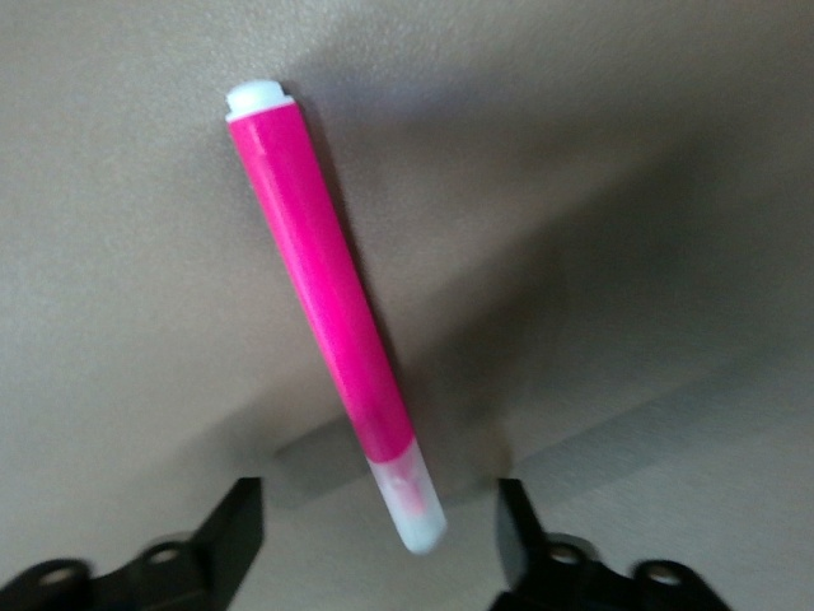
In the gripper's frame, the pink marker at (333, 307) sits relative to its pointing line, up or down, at 2.6 in up.
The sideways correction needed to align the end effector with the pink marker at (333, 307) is 0.3 in left.
